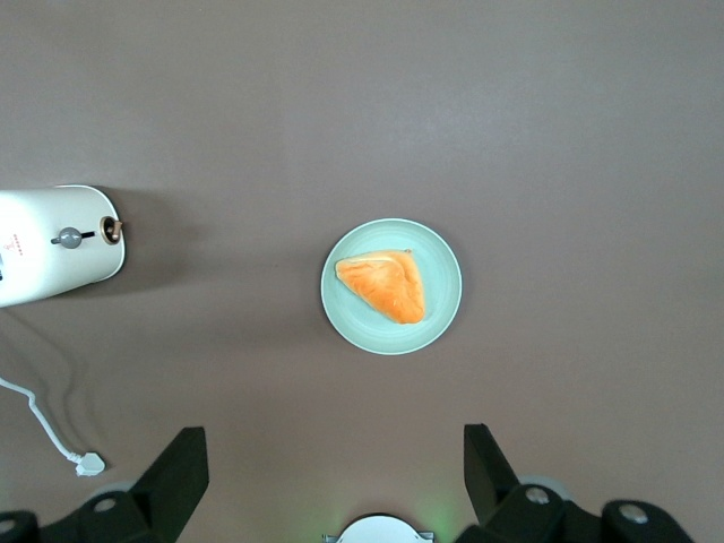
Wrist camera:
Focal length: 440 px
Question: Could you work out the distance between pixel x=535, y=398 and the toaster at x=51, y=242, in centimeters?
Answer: 68.4 centimeters or so.

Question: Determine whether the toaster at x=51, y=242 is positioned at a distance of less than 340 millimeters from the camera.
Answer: no

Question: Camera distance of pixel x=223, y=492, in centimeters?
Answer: 71.2 centimeters or so.

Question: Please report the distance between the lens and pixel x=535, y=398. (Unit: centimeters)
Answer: 67.5 centimeters.

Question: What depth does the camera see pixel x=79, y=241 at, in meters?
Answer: It's roughly 0.492 meters from the lens.

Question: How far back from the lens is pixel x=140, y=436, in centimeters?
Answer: Somewhere near 69.2 centimeters.

